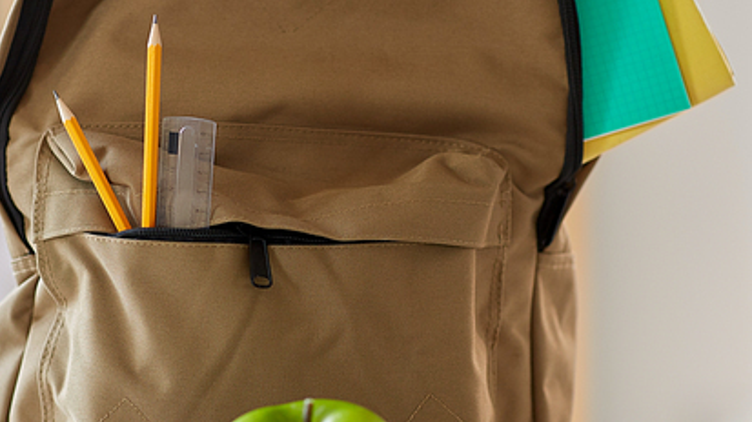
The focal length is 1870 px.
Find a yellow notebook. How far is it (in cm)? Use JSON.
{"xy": [680, 22], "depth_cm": 99.0}
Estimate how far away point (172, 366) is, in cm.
93.2
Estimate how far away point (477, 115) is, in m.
1.015
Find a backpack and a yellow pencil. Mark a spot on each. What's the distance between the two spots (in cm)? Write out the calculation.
Backpack: pixel (319, 170), depth ≈ 101.3 cm
Yellow pencil: pixel (152, 126), depth ≈ 93.5 cm
Gap across the image ≈ 8.7 cm
Depth gap = 101.3 − 93.5 = 7.8 cm
Straight-line distance = √(gap across the image² + depth gap²) = √(8.7² + 7.8²) = 11.7 cm
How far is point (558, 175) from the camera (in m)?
1.019
